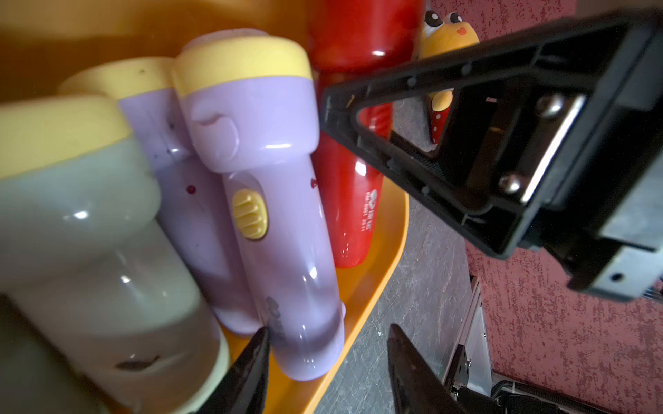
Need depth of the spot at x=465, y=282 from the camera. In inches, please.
20.6in
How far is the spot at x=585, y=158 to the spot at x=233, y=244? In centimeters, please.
11.9cm
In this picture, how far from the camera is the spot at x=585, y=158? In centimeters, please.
6.3cm
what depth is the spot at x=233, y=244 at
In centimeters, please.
9.9cm
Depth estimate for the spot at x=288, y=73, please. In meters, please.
0.074m
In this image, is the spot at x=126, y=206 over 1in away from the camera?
Yes
